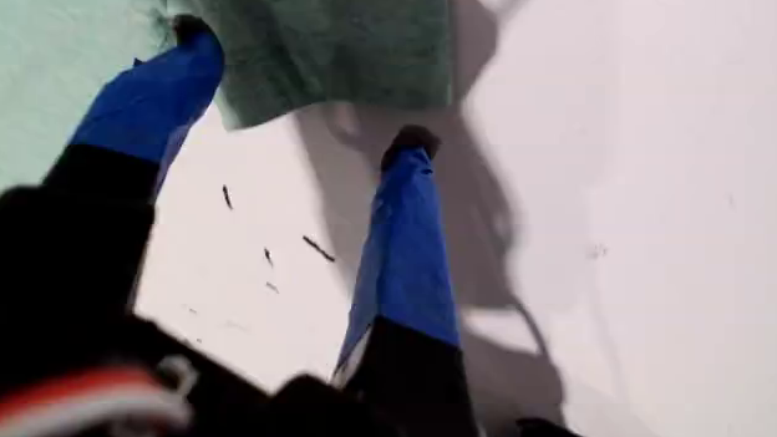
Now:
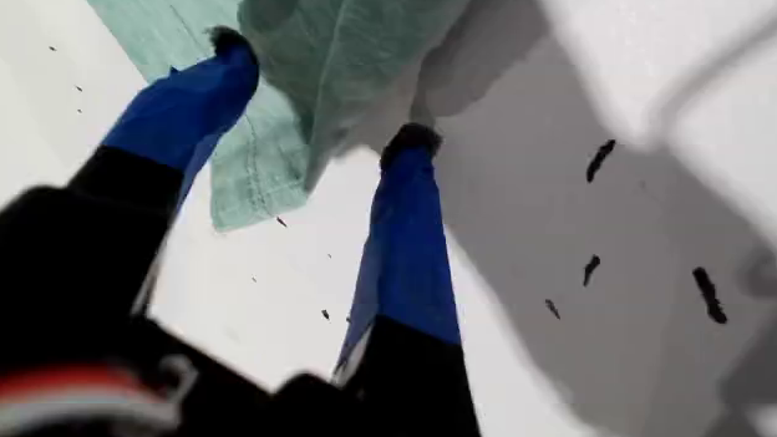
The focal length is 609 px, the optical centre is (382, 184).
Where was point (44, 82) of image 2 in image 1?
out of view
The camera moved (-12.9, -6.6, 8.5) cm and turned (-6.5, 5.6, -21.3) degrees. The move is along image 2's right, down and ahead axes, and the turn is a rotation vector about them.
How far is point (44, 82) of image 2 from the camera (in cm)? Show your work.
In image 1: out of view, so can't triangulate
Depth by eye ~ 20.9 cm
